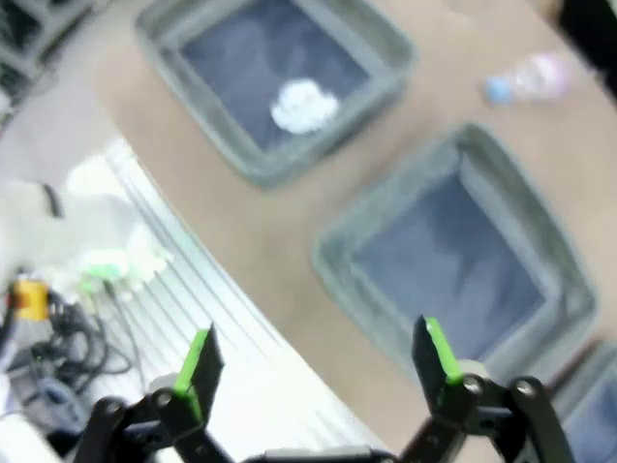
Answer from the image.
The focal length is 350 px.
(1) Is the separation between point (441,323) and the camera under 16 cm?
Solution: No.
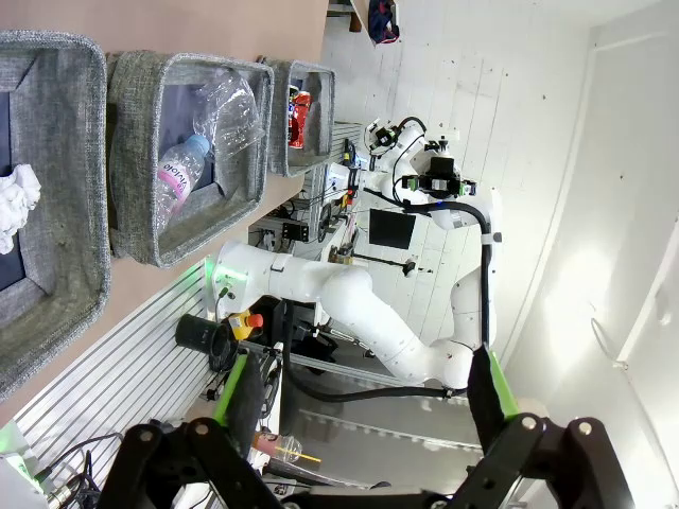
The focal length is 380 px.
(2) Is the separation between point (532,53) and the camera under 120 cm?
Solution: No.
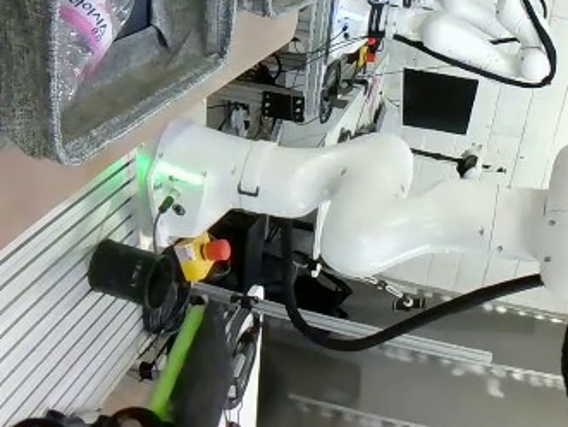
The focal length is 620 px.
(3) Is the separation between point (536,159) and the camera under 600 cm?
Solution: Yes.
